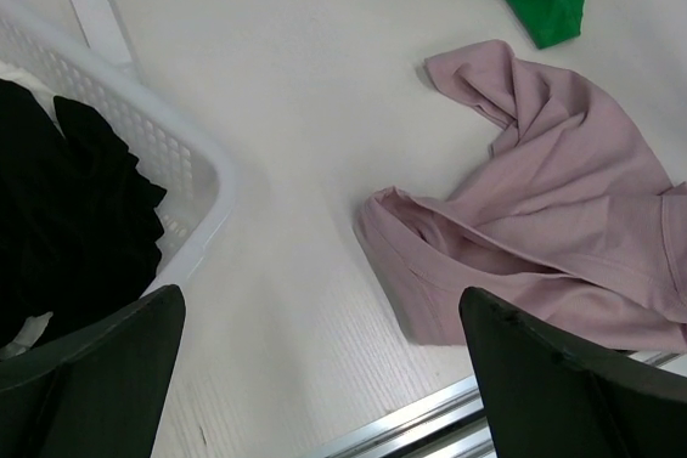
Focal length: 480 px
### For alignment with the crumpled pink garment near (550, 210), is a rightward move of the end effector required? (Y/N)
Y.

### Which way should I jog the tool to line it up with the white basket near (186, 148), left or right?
Should be left.

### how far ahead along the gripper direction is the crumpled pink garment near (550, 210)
19.0cm ahead.

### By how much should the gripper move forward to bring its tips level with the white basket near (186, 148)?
16.0cm along the approach axis.

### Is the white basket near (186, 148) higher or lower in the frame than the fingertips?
In the frame, the white basket near (186, 148) appears higher than the fingertips.

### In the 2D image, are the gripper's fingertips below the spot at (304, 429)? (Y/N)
N.

